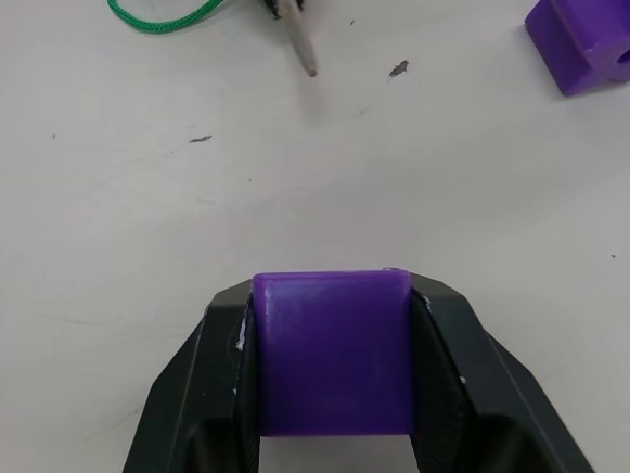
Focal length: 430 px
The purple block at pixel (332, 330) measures three centimetres across.
